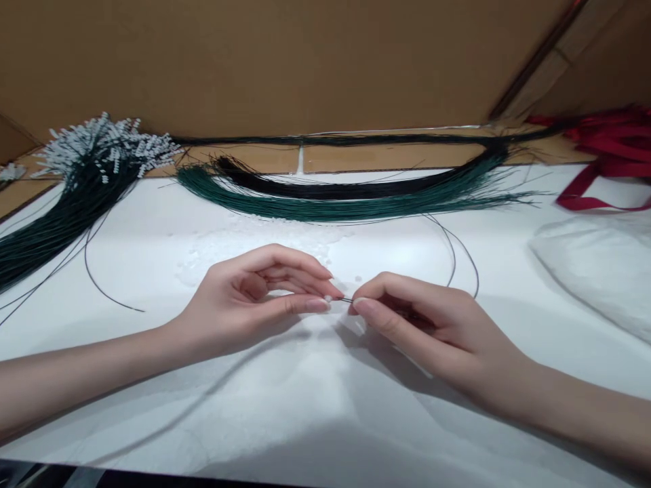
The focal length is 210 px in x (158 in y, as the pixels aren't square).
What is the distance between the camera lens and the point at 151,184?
319 millimetres

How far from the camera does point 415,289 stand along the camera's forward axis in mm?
137

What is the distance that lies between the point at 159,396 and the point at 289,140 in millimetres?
499

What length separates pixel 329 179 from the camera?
1.079 ft

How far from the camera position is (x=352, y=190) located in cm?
30.0

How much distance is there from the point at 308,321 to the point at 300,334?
0.62 inches

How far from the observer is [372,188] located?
1.007ft

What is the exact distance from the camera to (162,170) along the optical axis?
0.34 metres

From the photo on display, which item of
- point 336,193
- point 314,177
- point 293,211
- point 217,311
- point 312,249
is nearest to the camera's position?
point 217,311

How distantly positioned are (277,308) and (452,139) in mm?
466

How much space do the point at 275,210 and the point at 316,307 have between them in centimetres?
17.6

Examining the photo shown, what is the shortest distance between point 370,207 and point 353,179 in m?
0.09

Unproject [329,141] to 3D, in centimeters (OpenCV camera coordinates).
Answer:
(0.4, -25.5, 41.1)

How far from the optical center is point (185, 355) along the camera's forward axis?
0.391ft

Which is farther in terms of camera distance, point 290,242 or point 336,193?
point 336,193

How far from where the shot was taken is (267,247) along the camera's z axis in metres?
0.13

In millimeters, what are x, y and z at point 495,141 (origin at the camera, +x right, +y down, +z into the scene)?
(269, -219, 394)

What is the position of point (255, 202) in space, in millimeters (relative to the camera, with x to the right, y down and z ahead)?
(-94, -73, 274)

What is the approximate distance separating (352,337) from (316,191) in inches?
9.36

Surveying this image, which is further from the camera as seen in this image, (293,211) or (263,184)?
(263,184)

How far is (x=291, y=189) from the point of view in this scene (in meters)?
0.31

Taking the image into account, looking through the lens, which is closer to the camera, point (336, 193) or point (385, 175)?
point (336, 193)

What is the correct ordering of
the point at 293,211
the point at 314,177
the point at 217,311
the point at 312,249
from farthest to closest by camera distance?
the point at 314,177 → the point at 293,211 → the point at 312,249 → the point at 217,311
